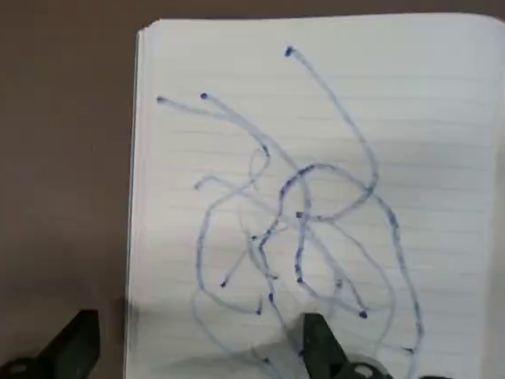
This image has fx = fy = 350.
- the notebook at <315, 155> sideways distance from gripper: Right: 4.6cm.
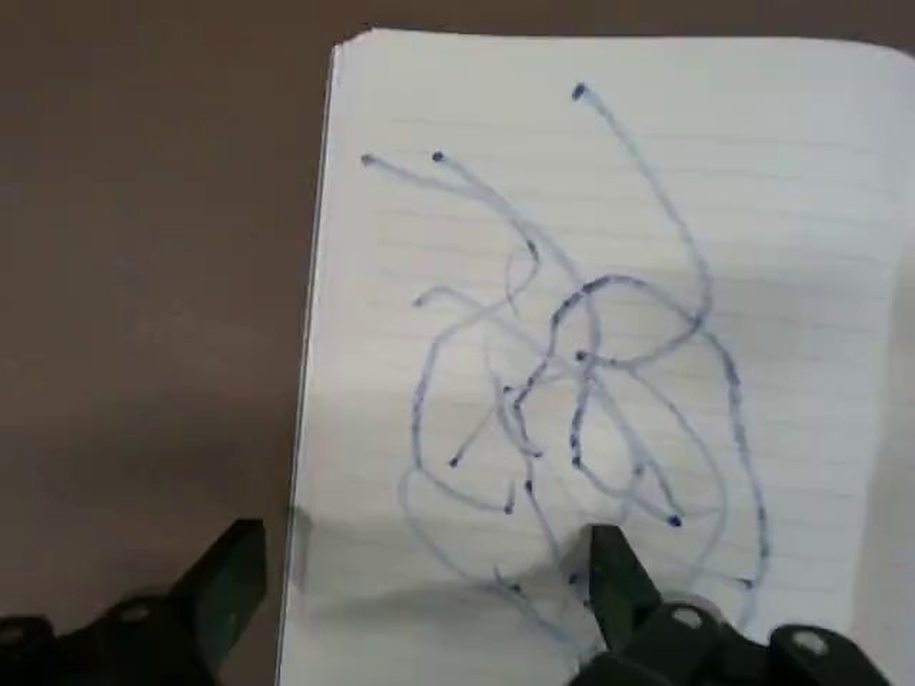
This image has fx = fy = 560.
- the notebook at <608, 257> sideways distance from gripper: Right: 4.5cm.
